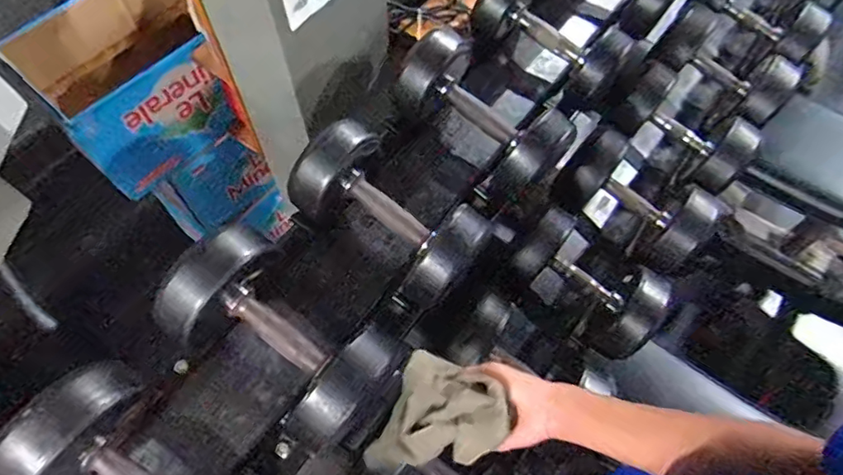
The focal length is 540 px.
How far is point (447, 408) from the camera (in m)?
0.541
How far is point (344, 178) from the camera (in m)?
0.651
